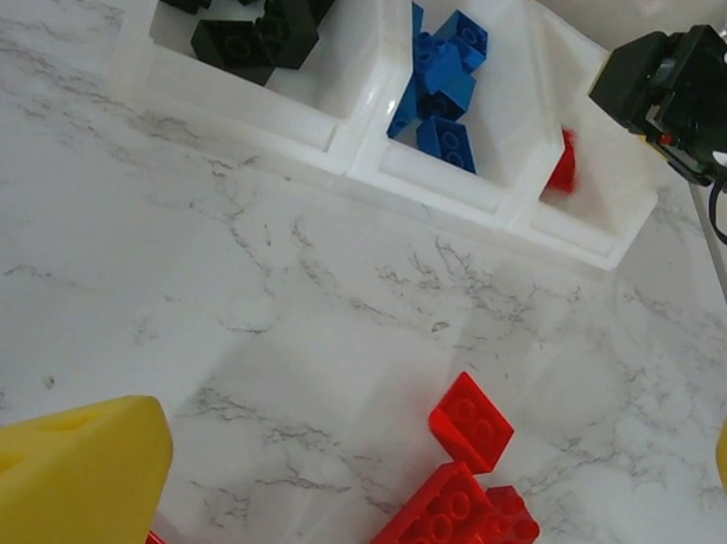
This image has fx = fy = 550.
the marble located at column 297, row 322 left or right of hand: left
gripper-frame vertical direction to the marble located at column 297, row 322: down
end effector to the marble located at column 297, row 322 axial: 6.4 inches
